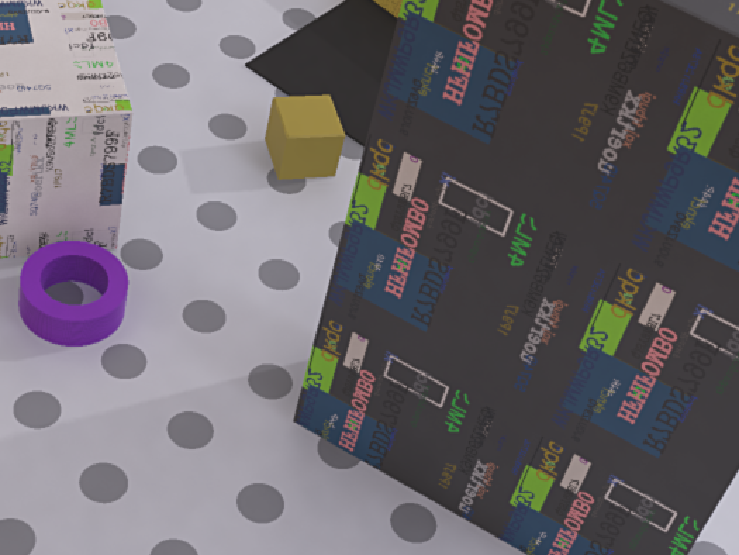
Q1. How much extra depth does the block at (304, 137) have over the box at (603, 211)?
A1. ~25.3cm.

Q2. How far does point (110, 165) lie from the point of view of this shot?
A2. ~75.2cm.

Q3. Is point (279, 158) at less than 50cm from the camera? (Y/N)
A3. N.

Q4. camera to point (639, 126) distance pls
A4. ~54.9cm.

Q5. Find the depth of point (307, 530).
A5. ~70.7cm.

Q6. How far away does point (596, 354) sit from the point where this was shot?
A6. ~62.5cm.

